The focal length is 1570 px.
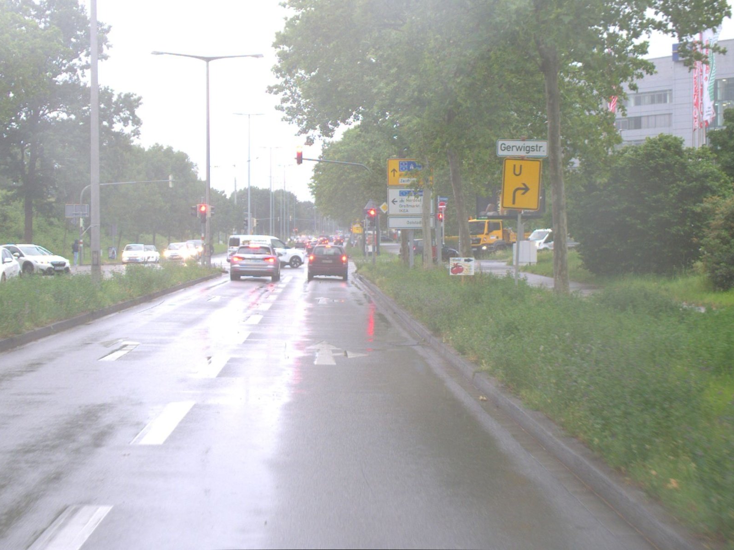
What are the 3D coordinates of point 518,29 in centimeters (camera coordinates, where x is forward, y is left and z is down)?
(2066, -199, -321)

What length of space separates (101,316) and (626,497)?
825 inches

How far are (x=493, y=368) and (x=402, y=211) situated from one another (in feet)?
160

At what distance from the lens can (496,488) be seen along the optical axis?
75.5 feet

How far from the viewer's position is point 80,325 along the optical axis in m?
26.8

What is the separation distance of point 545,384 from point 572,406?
7.37 ft

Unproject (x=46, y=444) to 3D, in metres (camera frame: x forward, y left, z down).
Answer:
(12.03, 2.46, 1.29)

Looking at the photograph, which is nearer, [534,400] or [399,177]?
[534,400]

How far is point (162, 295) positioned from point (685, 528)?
32.3 m

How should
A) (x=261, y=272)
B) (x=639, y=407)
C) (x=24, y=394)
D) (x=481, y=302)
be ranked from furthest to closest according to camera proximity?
(x=261, y=272) > (x=481, y=302) > (x=24, y=394) > (x=639, y=407)

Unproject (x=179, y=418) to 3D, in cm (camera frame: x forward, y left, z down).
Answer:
(1361, 163, 124)

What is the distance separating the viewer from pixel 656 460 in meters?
9.53

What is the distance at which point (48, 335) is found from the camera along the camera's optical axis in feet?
78.2

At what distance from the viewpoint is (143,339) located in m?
23.8

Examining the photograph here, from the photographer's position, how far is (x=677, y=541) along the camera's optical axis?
7.80 meters

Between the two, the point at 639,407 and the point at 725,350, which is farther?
the point at 725,350

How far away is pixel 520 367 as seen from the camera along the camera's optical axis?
15099 millimetres

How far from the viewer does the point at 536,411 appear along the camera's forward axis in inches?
533

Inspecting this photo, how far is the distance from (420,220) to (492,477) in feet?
143

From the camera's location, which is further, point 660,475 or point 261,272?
point 261,272

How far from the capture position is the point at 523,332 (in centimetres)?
1876

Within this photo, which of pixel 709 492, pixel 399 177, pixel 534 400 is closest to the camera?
pixel 709 492

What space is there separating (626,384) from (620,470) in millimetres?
894
